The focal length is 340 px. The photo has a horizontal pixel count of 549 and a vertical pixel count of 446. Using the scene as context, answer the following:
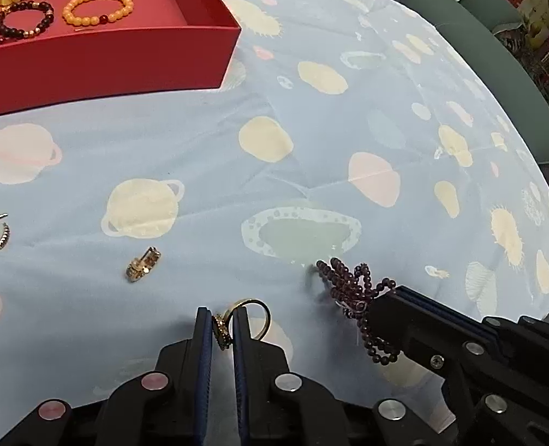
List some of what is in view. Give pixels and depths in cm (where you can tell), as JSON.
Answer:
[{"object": "orange bead bracelet", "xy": [98, 10]}, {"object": "gold ring", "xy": [248, 320]}, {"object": "dark bead bracelet", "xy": [24, 21]}, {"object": "planet-print cloth", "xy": [166, 148], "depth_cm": 17.6}]

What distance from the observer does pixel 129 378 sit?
0.117m

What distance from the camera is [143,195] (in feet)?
0.517

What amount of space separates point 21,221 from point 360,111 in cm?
25.3

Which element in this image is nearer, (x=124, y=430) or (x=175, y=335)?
(x=124, y=430)

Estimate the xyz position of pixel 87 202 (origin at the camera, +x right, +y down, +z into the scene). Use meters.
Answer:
(-0.090, -0.010, 0.144)

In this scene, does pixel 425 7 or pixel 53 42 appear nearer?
pixel 53 42

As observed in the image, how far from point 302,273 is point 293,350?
0.040 m

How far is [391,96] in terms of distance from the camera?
29.7 centimetres

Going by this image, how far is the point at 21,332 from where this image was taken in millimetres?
106

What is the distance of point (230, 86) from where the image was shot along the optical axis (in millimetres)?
216

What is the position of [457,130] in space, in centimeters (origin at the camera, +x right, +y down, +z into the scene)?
(21.0, -10.3, 33.0)

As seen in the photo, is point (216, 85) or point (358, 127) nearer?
point (216, 85)

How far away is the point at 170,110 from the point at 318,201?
0.104 meters

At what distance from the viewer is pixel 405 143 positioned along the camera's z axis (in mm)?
266

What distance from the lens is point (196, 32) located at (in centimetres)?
16.3

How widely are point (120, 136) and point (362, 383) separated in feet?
0.609

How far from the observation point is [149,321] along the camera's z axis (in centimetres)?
13.2
